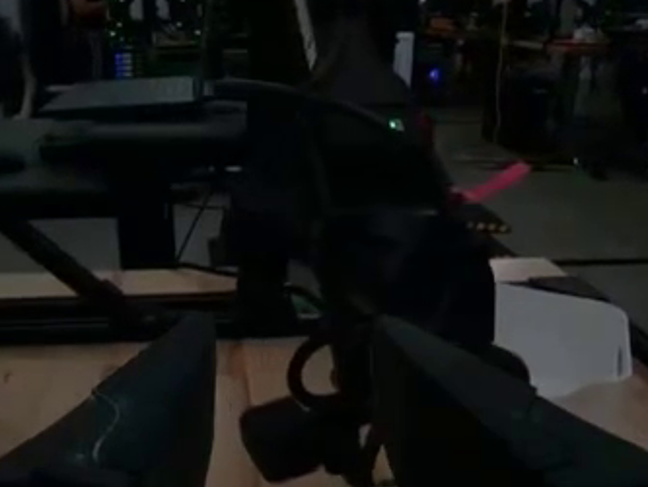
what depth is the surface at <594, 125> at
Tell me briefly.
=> Estimated at 474 cm.
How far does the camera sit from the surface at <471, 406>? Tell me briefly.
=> Estimated at 7 cm.
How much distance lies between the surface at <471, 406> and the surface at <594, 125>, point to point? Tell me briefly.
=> Roughly 510 cm.
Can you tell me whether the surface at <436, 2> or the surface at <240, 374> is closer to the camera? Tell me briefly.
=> Closer: the surface at <240, 374>
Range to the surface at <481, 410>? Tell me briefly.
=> The surface at <481, 410> sits about 7 cm away.
